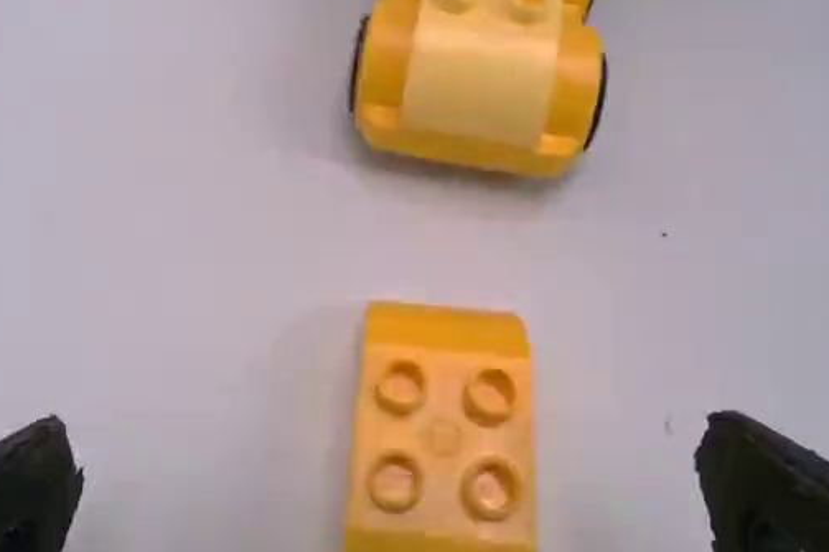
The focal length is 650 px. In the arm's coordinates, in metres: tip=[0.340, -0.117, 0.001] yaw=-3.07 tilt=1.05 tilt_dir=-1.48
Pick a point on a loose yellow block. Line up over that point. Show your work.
Loose yellow block: pixel (445, 467)
Spot straight below the gripper: (393, 475)
Offset right in the image ≈ 0.009 m
Offset up in the image ≈ 0.002 m
Image right, in the arm's axes = (cos(yaw), sin(yaw)) = (cos(-3.07), sin(-3.07)) = (-0.997, -0.072)
Image up, in the arm's axes = (-sin(yaw), cos(yaw)) = (0.072, -0.997)
Move = offset right × image right + offset up × image up = 0.009 × (-0.997, -0.072) + 0.002 × (0.072, -0.997) = (-0.009, -0.003) m
Goal = tip + move = (0.340, -0.117) + (-0.009, -0.003) = (0.331, -0.120) m
Length of the move = √((-0.009)² + (-0.003)²) = 0.009 m
Lined up before the move (within 0.02 m)? 0.009 < 0.02, so yes
